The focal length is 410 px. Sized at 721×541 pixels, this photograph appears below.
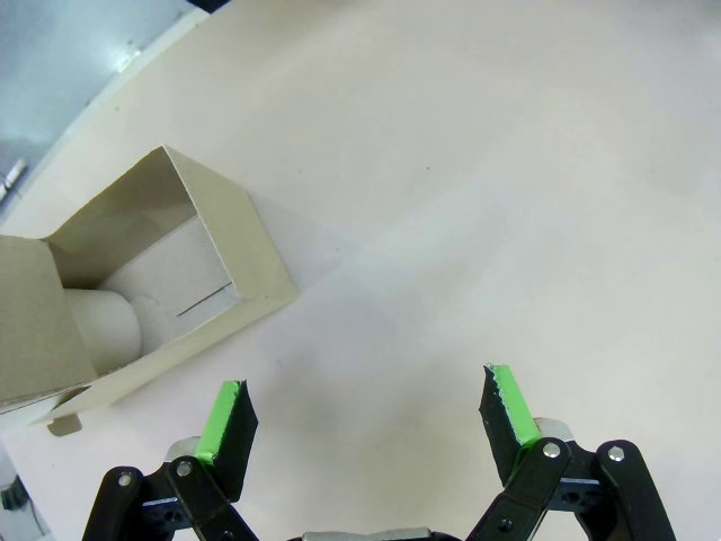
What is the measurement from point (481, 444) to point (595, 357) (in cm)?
8.9

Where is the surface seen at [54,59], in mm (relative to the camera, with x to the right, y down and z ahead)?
(-1513, -1075, 1398)

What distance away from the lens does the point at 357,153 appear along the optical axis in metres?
0.255

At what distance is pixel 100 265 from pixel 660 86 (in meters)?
0.435

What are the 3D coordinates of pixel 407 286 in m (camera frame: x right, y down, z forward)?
(0.028, 0.006, 0.243)

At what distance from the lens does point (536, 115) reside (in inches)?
9.47

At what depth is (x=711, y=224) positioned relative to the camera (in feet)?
0.706

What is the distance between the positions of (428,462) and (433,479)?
0.040 ft

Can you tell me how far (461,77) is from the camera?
0.250m

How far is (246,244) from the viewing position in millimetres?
209

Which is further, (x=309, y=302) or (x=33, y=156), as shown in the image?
(x=33, y=156)

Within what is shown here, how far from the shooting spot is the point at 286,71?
0.268 metres

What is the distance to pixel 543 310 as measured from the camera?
0.756 ft

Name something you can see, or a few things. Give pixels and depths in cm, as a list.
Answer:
- carrier [242, 242]: 20.4 cm

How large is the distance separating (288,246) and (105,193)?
0.118 metres

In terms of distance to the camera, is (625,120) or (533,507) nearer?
(533,507)

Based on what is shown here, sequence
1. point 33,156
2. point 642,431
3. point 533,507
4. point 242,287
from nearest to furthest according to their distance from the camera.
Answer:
point 533,507 → point 242,287 → point 642,431 → point 33,156

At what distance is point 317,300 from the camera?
0.251 metres
